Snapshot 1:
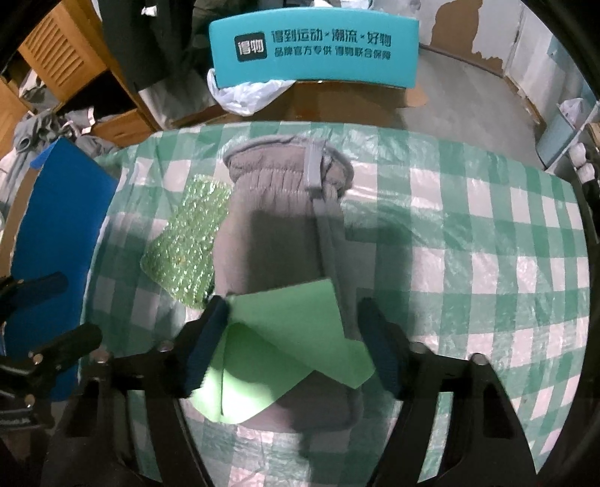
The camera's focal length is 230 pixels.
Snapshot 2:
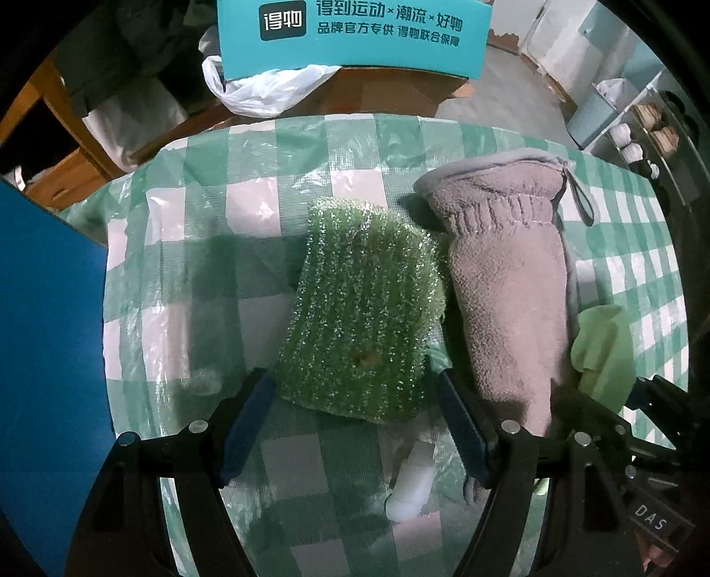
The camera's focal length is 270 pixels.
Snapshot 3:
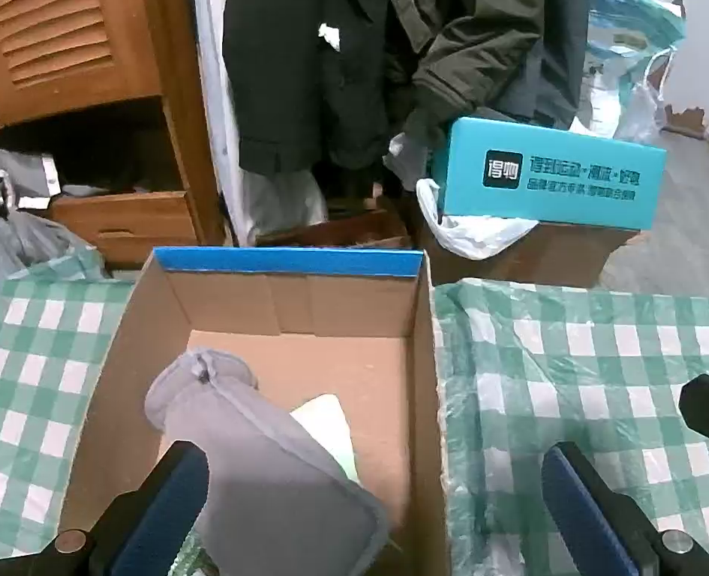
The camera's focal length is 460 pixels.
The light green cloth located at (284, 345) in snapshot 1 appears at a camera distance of 10.6cm.
